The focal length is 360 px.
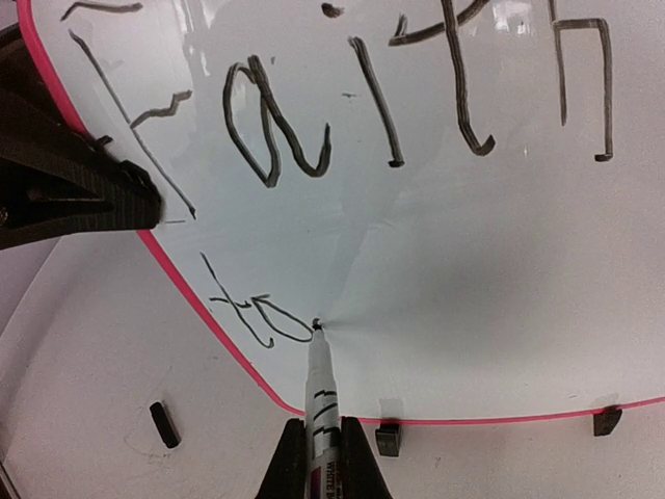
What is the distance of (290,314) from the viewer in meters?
0.140

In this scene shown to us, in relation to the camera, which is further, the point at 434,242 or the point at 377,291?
the point at 377,291

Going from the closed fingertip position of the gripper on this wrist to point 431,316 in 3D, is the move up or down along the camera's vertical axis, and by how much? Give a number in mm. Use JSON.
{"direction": "up", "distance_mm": 28}

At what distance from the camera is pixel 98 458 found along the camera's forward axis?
0.262m

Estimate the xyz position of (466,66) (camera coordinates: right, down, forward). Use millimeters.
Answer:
(29, -39, 64)

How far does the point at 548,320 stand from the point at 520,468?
5.80 inches

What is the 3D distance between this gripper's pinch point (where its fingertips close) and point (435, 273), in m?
0.058

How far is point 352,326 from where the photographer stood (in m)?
0.139

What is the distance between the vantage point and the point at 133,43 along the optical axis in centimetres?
6.8

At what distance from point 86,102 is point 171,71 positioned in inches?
1.27

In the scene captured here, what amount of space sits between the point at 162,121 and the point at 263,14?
4.0 cm

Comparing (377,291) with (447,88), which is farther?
(377,291)

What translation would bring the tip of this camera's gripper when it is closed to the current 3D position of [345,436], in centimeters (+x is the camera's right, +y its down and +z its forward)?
(0.3, -0.7, -1.6)

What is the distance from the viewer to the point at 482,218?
9.1 cm

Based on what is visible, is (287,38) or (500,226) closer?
(287,38)

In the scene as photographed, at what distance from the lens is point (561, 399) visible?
0.552 feet

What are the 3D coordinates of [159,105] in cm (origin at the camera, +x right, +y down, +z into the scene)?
(-4.2, -3.8, 8.1)

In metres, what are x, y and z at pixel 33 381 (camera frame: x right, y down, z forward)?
(-0.374, 0.166, 0.337)

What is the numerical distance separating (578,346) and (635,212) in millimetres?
77

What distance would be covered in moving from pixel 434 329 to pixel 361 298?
3.3 centimetres

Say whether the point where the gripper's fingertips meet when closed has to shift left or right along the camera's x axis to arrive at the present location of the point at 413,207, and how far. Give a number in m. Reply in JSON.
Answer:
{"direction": "right", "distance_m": 0.021}

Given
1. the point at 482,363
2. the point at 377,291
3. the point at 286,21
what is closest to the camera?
the point at 286,21

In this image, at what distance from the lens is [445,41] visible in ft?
0.200

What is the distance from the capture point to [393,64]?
0.219 feet

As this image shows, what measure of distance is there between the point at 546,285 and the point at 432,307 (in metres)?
0.041

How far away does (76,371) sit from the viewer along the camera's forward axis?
0.328 metres

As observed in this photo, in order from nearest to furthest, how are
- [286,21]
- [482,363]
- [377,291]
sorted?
[286,21] < [377,291] < [482,363]
